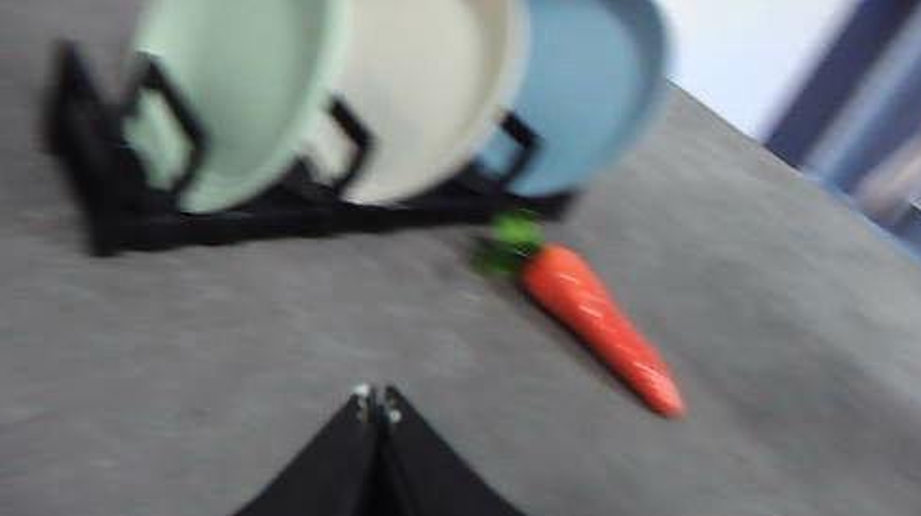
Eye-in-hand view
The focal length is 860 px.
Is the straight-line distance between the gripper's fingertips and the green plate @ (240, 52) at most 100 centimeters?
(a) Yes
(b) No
a
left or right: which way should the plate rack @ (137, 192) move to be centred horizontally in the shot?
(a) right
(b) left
a
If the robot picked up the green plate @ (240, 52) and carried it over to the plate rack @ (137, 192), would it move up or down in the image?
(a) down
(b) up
a
